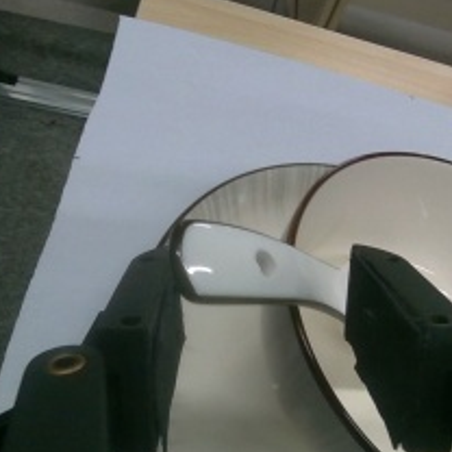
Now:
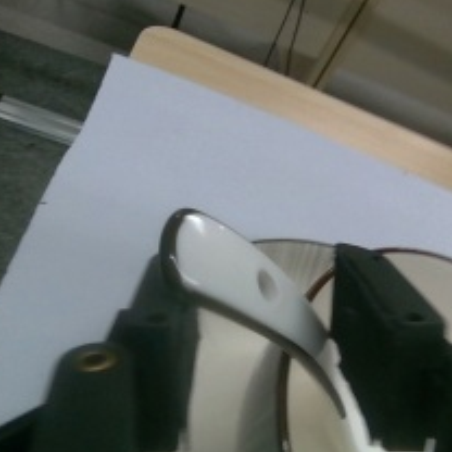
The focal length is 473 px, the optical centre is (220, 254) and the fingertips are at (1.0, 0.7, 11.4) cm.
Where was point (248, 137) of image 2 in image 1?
[256, 81]
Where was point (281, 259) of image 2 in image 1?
[292, 184]
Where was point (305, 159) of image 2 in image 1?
[312, 95]
